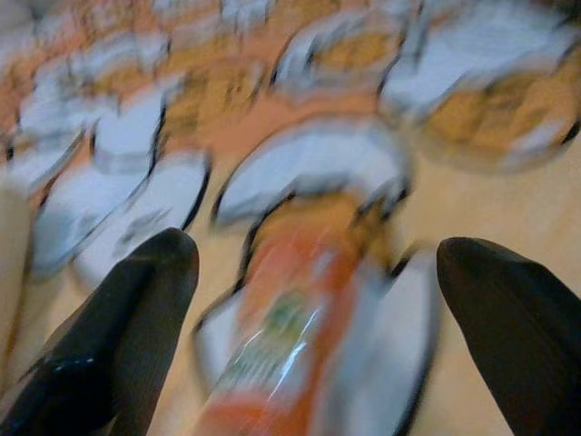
1. In the actual world, point column 367, row 173 is how far from point column 112, row 321?
Around 8.6 in.
2. how far away is point column 260, row 357 from the camera in this shot
Around 6.9 in.
3. quick check: point column 112, row 321 or point column 90, row 159 closer to cam?
Point column 112, row 321.
4. From this vantage point, how far off is point column 300, row 126?
Around 12.8 in.
5. What distance is point column 553, row 134 from the camera at?
Around 9.4 in.
6. is the camera less than 10 in away from point column 213, row 20
Return a boolean.
False
